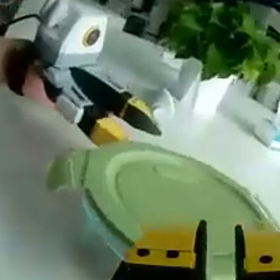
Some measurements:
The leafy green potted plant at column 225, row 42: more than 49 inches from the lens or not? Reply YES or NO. NO
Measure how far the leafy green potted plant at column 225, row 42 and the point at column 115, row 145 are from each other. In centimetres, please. 50.7 centimetres
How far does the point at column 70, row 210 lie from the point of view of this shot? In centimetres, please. 26.7 centimetres
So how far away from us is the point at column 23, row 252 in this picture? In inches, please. 7.9 inches
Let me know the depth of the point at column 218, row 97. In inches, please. 30.9 inches
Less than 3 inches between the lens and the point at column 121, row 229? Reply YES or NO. NO
